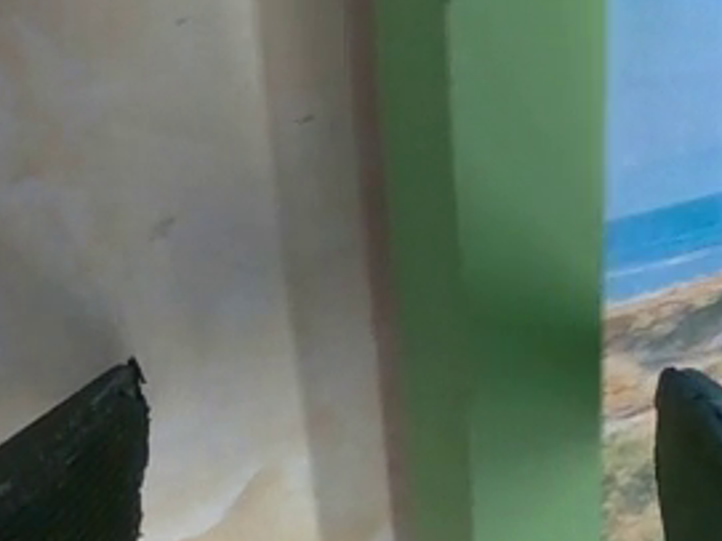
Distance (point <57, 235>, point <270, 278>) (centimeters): 2.9
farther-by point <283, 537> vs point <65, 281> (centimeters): 2.9
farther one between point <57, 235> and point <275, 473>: point <275, 473>
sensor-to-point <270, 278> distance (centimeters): 15.6
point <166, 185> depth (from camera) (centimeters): 14.5
